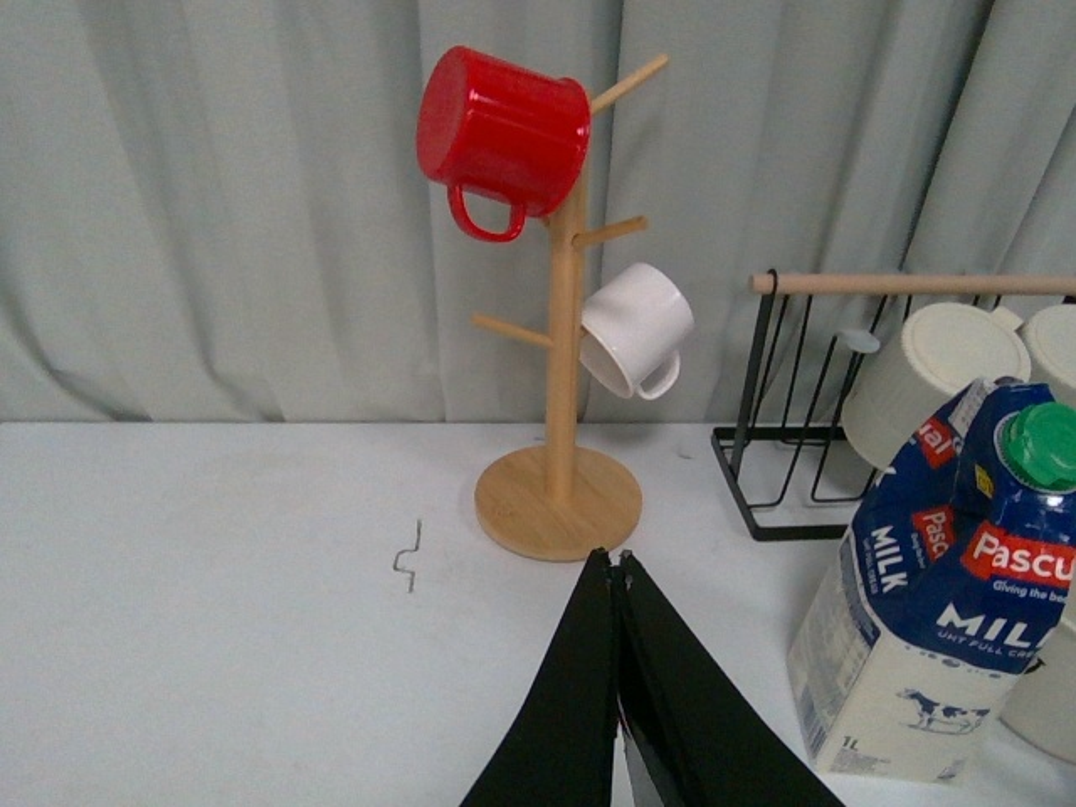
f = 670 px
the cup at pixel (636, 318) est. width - 83 millimeters
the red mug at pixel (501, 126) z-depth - 323 millimeters
